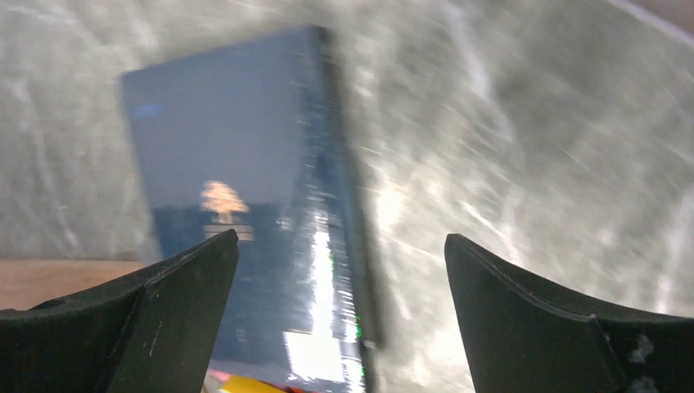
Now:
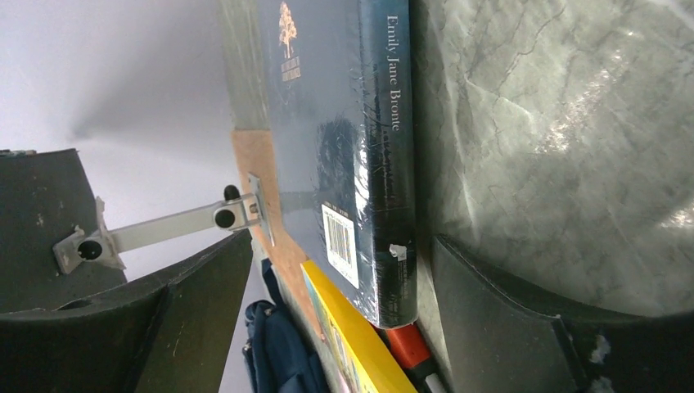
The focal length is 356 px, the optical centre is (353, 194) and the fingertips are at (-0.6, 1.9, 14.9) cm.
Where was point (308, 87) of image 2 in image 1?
[264, 251]
